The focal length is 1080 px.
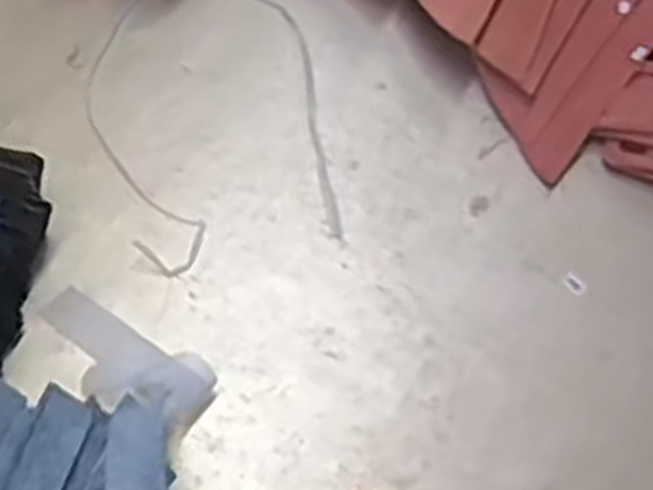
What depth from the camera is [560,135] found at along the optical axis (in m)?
0.581

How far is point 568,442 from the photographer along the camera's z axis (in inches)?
20.24

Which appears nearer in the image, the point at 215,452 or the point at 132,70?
the point at 215,452

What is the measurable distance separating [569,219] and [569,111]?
0.058 meters

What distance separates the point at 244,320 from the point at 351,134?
12.2 cm

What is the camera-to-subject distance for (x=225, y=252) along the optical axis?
1.793 feet

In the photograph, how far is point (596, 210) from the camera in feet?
1.877

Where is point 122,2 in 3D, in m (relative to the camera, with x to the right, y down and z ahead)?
(-0.119, -0.141, 0.612)

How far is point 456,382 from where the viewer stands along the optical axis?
524 millimetres

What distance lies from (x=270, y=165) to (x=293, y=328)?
0.092 meters

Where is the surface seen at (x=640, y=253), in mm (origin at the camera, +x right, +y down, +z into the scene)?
(155, 3, 562)

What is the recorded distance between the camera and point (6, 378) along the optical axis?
19.93 inches

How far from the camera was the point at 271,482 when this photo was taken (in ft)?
1.625

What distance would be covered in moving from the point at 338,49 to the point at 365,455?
0.230 meters

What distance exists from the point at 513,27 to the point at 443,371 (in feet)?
0.629

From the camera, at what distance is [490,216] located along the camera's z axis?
567 millimetres

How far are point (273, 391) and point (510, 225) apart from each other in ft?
0.494

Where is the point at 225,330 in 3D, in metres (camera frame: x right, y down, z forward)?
(-0.050, 0.041, 0.527)

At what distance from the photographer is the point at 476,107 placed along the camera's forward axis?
59.4 centimetres
